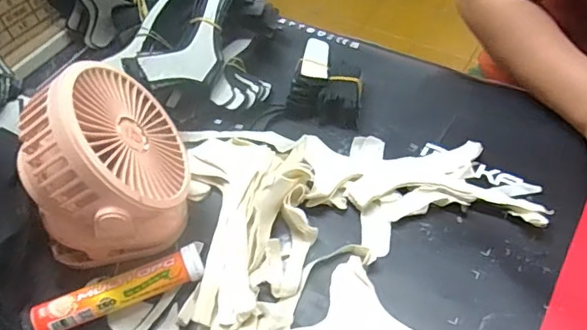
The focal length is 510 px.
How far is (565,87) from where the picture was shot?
498 mm

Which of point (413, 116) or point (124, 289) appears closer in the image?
point (124, 289)

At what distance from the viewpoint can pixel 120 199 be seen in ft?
1.190

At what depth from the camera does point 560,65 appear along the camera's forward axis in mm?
503

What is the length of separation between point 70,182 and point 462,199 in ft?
1.053

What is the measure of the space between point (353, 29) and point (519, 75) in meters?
1.273

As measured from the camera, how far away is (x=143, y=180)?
388 millimetres

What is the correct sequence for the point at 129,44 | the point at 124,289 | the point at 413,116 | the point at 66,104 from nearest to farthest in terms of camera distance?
the point at 66,104
the point at 124,289
the point at 413,116
the point at 129,44

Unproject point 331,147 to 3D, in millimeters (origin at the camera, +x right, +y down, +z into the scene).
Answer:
(39, -17, 524)

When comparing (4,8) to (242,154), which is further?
(4,8)

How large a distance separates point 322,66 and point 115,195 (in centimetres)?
27.1

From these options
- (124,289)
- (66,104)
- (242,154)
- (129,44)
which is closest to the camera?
(66,104)

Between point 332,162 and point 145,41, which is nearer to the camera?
point 332,162

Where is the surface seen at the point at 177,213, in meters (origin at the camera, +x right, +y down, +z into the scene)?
(-0.104, 0.044, 0.469)

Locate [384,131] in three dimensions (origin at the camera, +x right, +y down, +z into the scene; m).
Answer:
(0.095, -0.035, 0.532)

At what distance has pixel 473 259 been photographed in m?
0.434

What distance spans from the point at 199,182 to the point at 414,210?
207 millimetres

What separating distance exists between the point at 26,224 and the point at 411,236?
324mm

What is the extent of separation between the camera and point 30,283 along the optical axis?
1.403 ft

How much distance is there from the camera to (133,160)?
39.0cm

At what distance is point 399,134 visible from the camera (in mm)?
528

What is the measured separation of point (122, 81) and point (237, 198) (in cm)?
13.7

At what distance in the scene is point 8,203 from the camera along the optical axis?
433mm
